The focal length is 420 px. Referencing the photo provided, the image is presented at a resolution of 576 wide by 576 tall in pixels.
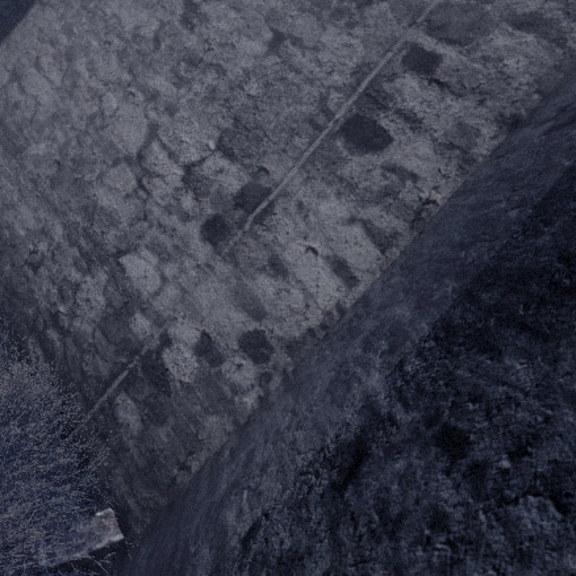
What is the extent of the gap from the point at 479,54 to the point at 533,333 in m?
1.74

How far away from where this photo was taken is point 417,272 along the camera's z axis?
1.72 m

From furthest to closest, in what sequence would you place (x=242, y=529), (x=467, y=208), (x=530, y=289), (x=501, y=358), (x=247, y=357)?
(x=247, y=357) → (x=467, y=208) → (x=242, y=529) → (x=530, y=289) → (x=501, y=358)

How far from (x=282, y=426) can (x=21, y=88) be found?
336cm

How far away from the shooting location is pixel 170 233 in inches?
97.6

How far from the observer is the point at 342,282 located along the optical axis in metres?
2.08

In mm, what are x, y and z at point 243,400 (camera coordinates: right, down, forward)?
(-223, 558, 2113)

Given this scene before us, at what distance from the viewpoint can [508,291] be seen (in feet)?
3.88

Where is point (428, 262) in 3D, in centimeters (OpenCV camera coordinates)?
(57, -11, 171)

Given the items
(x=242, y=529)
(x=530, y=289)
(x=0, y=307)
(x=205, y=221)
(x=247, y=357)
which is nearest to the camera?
(x=530, y=289)

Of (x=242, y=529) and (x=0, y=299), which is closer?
(x=242, y=529)

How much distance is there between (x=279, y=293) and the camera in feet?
7.14

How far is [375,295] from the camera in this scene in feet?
6.24

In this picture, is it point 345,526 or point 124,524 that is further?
point 124,524

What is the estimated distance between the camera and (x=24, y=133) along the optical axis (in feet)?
10.2

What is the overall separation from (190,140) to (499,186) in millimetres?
1791

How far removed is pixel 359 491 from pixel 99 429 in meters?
1.78

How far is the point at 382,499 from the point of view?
3.32 ft

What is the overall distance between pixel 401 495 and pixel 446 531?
0.16m

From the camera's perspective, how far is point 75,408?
2421mm

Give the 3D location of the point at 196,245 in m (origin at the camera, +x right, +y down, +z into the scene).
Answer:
(-0.53, -0.25, 2.40)

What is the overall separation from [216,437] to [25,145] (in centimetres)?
260
